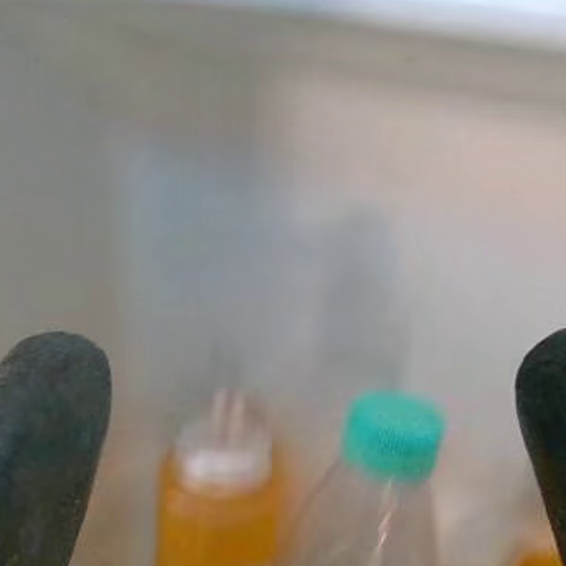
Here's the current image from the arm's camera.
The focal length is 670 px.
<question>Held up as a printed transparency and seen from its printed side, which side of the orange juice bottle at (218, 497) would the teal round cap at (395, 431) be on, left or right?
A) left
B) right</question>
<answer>B</answer>
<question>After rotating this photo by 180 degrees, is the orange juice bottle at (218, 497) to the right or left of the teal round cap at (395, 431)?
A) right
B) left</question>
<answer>A</answer>
